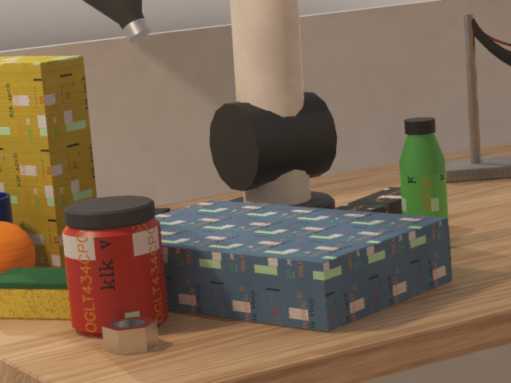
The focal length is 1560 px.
i need the depth for the spot at [242, 349]
A. 1.23 metres
B. 2.42 metres
A
i need the depth for the spot at [166, 262]
A. 1.36 metres
B. 0.94 metres
A
i need the depth for the box at [299, 262]
A. 0.57 metres
B. 1.26 metres
C. 0.85 metres
D. 1.88 metres
B
i need the depth for the spot at [204, 301]
A. 1.34 metres
B. 2.66 metres
C. 0.34 metres
D. 0.67 metres
A
i need the depth for the spot at [143, 203]
A. 0.17 metres
B. 0.66 metres
C. 1.30 metres
D. 0.33 metres
C
i need the depth for the bottle at [422, 171]
A. 2.15 metres
B. 1.51 metres
B
